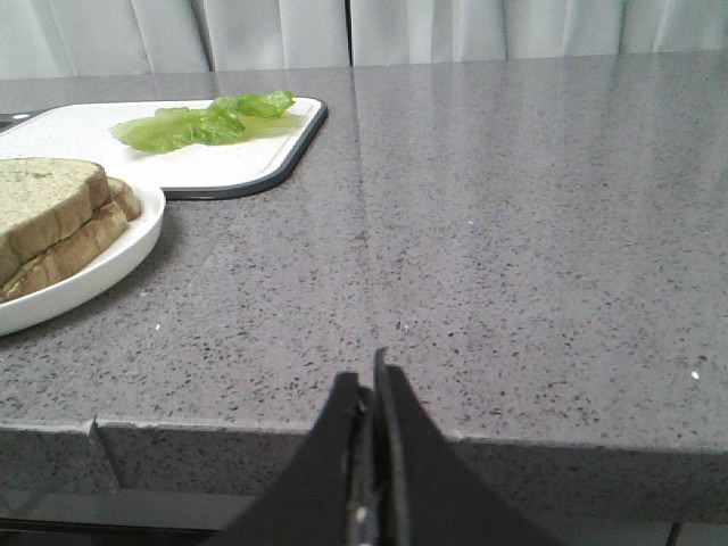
gripper advance to level with the lettuce - 37.9 centimeters
tool tip to the bread seen at (49, 193) along axis - 19.9 centimeters
up/down move to align with the lettuce (tool frame) - 0.7 centimeters up
left/right shift for the plate seen at (130, 249) - 12.0 centimeters left
lateral move to align with the lettuce - 16.4 centimeters left
